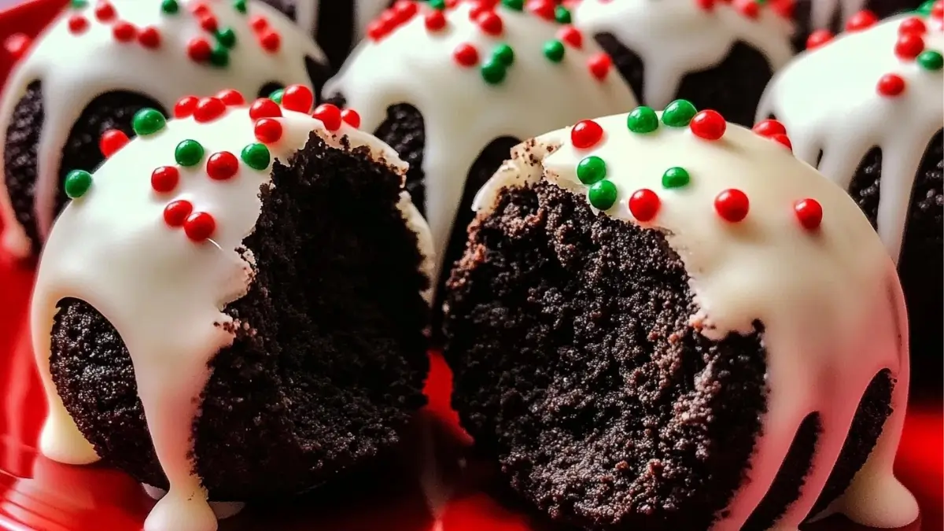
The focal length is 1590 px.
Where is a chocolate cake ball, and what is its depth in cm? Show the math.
Location: (679, 332)
Endpoints: (471, 226), (916, 509)
Apparent size = √((916 − 471)² + (509 − 226)²) = 527 px
Physical size ≈ 4.6 cm
Distance from the camera = focal length × physical size / apparent size = 1590 × 4.6 / 527 = 13.9 cm
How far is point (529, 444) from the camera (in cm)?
15.0
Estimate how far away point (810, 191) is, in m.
0.14
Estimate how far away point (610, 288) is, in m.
0.14
